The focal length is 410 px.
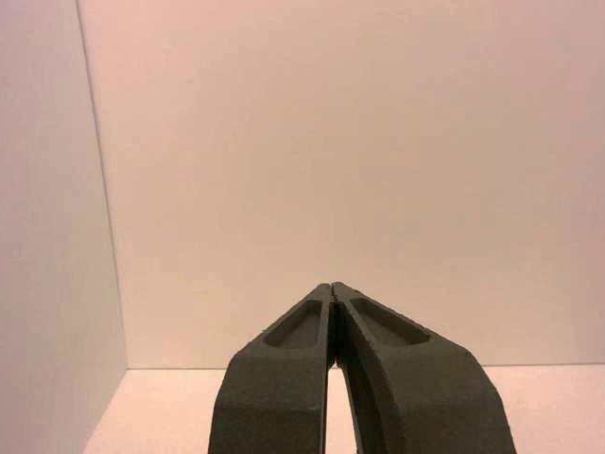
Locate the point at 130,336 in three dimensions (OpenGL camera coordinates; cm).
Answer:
(-23.7, -15.1, -56.4)

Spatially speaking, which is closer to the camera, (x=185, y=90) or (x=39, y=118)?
(x=39, y=118)

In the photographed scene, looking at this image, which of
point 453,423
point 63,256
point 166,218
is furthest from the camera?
point 166,218

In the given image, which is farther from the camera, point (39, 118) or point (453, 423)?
point (39, 118)

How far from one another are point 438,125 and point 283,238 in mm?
231

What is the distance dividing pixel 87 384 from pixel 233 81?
39.0 centimetres

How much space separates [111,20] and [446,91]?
0.381 meters

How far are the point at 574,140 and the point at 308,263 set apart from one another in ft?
1.168

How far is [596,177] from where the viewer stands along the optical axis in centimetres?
50.2

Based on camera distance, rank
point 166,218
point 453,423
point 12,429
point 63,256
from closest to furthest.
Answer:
point 453,423 → point 12,429 → point 63,256 → point 166,218

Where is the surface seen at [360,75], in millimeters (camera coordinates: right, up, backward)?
(66, 171, -462)

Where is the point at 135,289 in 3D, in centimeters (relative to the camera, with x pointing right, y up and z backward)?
(-22.1, -8.4, -54.4)

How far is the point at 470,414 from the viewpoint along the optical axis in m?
0.069

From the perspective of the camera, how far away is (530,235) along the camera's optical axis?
0.524 m

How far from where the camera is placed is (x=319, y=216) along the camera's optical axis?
20.10 inches

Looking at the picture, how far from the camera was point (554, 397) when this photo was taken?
1.744 feet

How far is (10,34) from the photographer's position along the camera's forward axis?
35.5 centimetres

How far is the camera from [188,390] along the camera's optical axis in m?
0.542

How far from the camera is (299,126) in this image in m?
0.478

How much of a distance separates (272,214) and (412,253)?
18.7 centimetres

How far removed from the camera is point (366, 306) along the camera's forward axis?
0.375ft

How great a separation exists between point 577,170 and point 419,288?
242 millimetres

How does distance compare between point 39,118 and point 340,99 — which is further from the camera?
point 340,99
